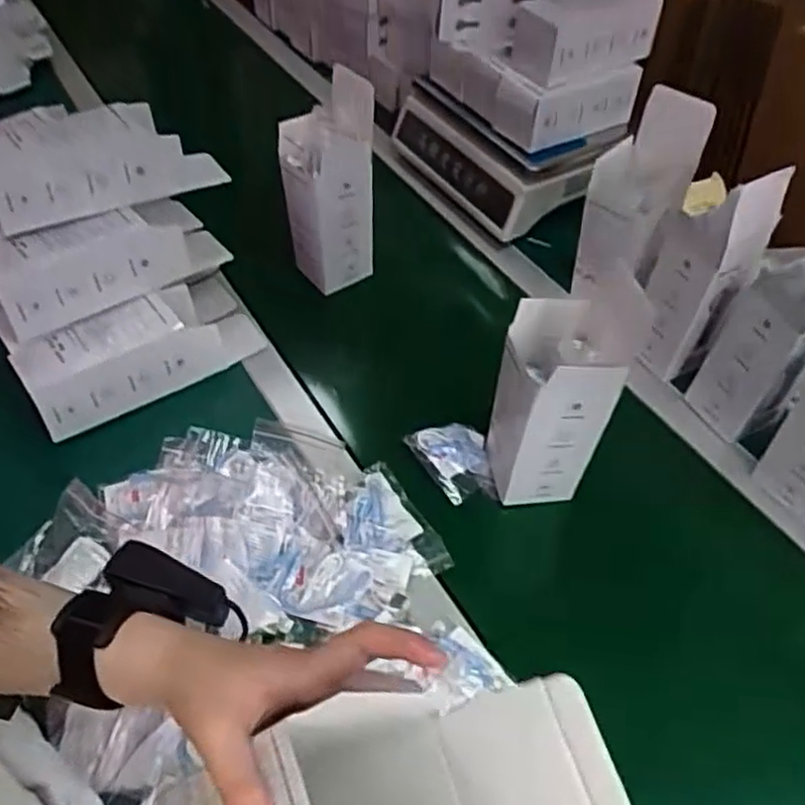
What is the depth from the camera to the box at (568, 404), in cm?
63.5
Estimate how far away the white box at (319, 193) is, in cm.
82.6
